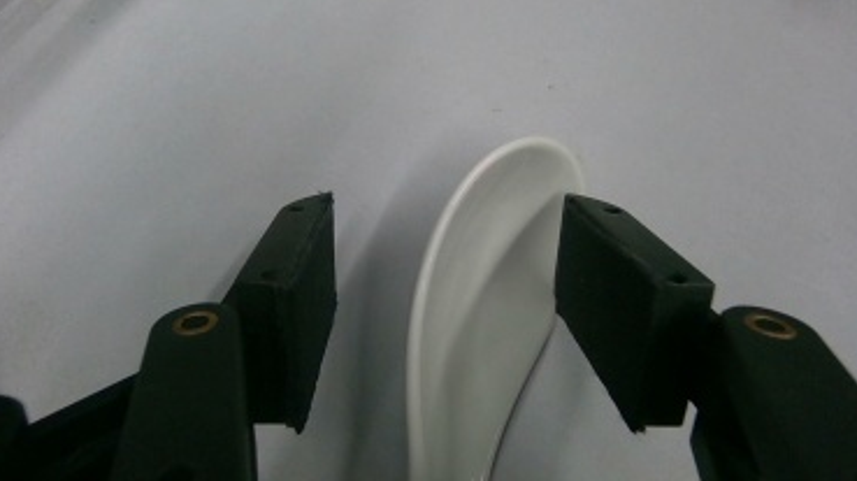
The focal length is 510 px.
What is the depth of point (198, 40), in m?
0.131
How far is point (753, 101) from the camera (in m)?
0.144
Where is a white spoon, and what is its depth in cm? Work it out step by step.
Pixel: (486, 307)
Edge pixels: (413, 295), (552, 325)
Size in pixels = √((552 - 413)² + (325 - 295)²) = 142 px
Actual size ≈ 2.8 cm
Distance = focal length · actual size / size in pixels = 510 · 2.8 / 142 = 10.1 cm
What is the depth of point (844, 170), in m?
0.138
